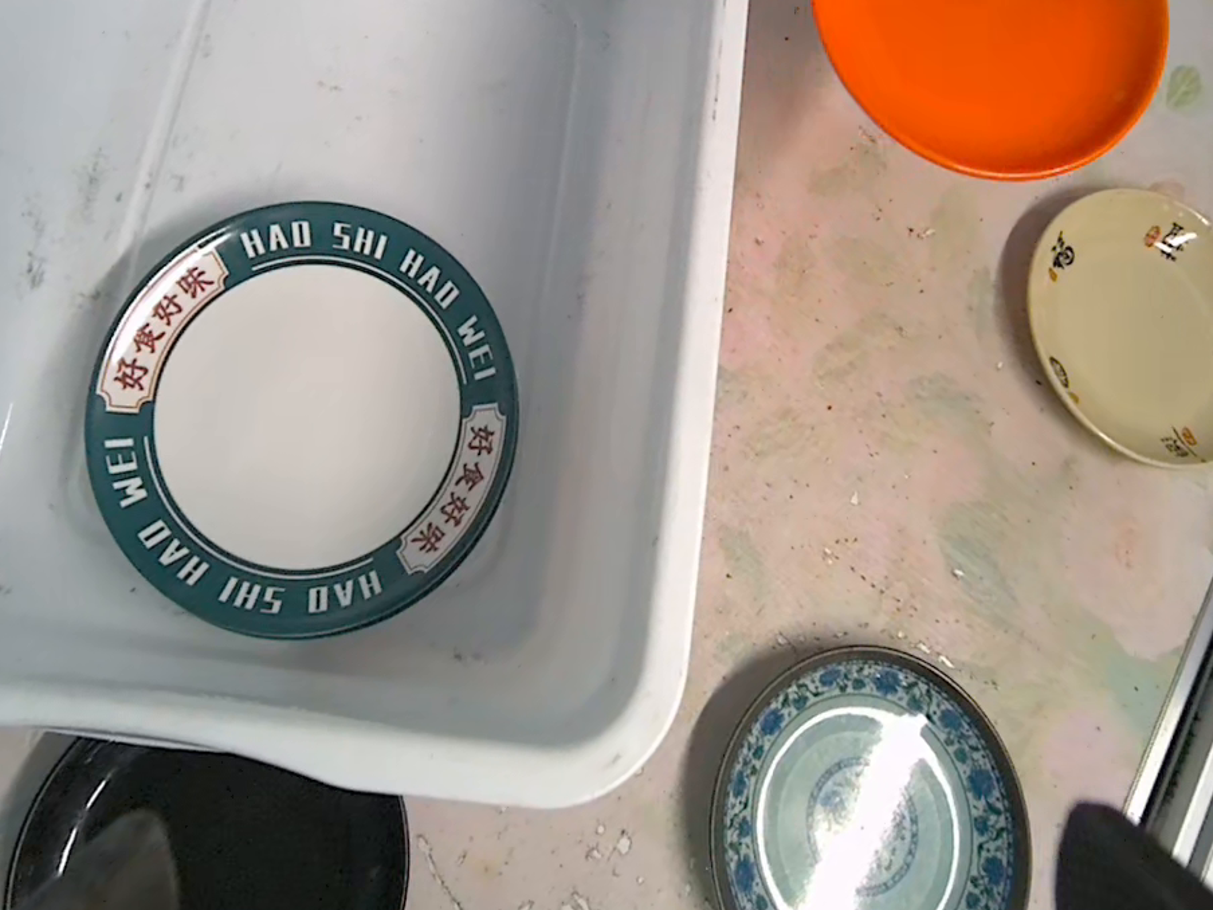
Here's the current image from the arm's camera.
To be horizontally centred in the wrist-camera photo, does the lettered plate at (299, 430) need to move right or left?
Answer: Right.
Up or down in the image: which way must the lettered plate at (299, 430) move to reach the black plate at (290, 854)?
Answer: Down.
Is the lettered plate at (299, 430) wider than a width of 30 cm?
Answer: Nope.
